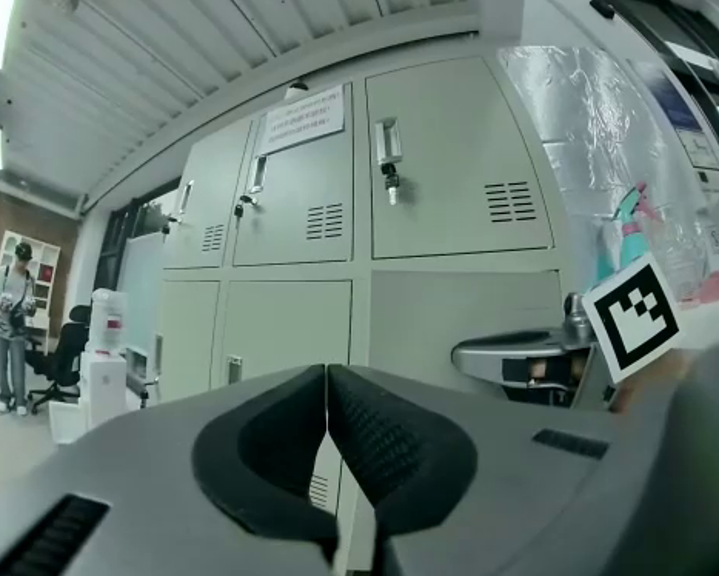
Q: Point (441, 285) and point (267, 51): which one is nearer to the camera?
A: point (441, 285)
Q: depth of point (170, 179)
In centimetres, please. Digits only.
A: 200.8
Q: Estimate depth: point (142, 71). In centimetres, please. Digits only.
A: 83.1
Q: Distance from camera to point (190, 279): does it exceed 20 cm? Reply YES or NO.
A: YES
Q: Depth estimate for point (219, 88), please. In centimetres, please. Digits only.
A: 122.4
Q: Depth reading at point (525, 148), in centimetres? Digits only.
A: 30.2
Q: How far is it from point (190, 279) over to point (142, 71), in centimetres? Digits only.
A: 203.7
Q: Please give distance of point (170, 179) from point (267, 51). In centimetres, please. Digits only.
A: 195.2
